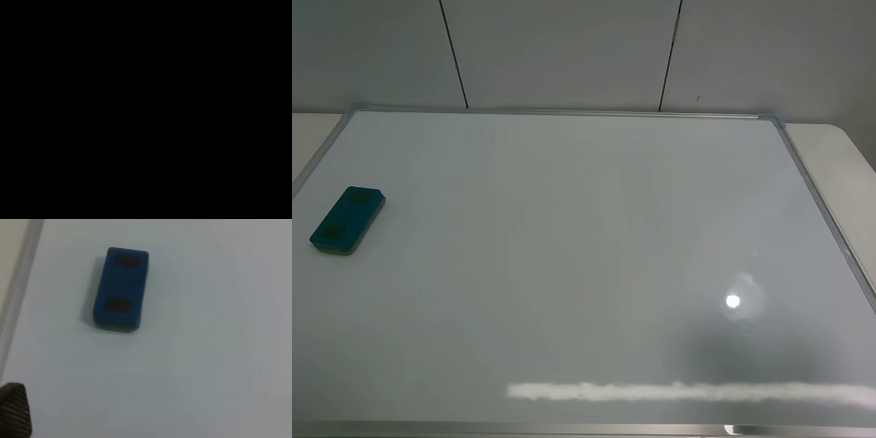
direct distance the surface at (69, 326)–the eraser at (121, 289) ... 0.090 meters
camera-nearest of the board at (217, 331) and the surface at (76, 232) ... the board at (217, 331)
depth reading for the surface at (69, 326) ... 0.390 meters
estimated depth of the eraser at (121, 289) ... 0.377 meters
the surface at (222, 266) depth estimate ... 0.425 meters
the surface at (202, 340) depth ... 0.381 meters
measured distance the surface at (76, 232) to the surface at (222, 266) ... 0.239 meters
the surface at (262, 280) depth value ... 0.417 meters
